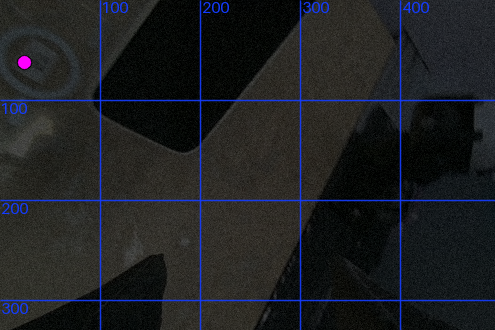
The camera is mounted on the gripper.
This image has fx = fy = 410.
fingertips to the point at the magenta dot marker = 26.0 cm
